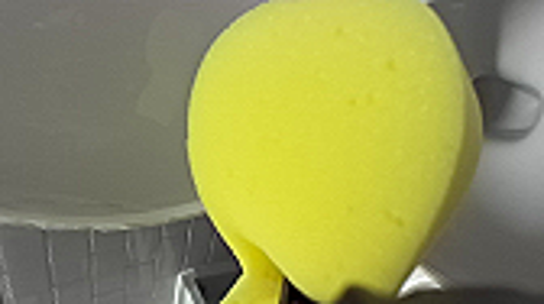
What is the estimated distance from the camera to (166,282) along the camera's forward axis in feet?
2.89

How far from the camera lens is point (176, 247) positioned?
0.83m

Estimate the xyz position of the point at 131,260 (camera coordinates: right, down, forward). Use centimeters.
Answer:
(-36.2, 28.9, 76.7)

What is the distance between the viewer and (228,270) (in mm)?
956

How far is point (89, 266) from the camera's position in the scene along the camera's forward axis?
71.5 centimetres

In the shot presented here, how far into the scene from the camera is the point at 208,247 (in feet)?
2.96

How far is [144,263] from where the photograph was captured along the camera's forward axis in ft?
2.61

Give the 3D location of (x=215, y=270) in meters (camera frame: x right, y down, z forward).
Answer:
(-0.163, 0.386, 0.942)

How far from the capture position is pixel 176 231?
31.59 inches

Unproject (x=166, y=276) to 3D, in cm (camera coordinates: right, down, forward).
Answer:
(-30.0, 37.6, 86.9)

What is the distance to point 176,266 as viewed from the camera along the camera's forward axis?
2.859 ft

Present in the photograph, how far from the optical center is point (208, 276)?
922 millimetres
